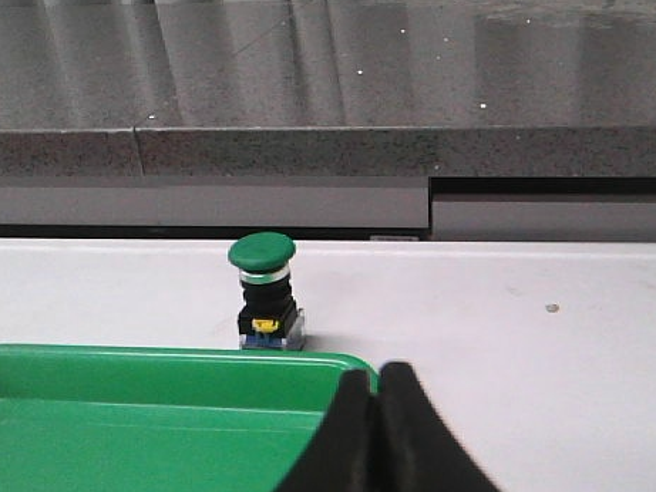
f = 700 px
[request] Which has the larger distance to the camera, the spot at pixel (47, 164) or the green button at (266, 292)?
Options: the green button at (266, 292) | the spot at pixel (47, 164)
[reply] the spot at pixel (47, 164)
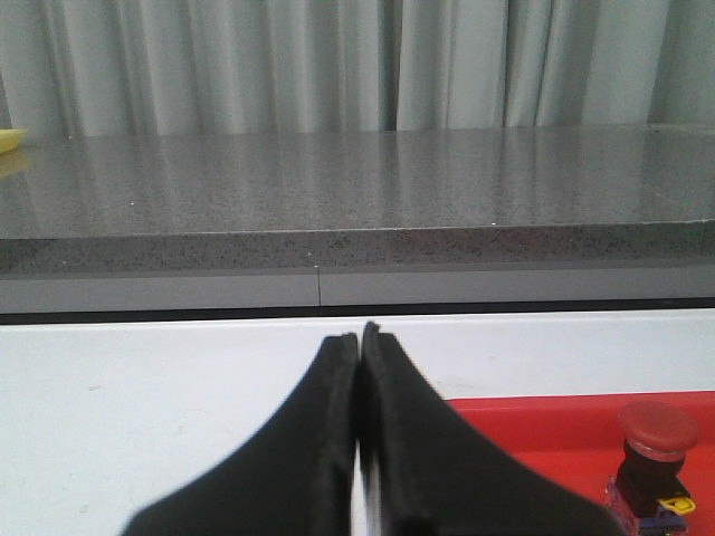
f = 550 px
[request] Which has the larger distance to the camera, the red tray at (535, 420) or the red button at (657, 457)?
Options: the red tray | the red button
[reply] the red tray
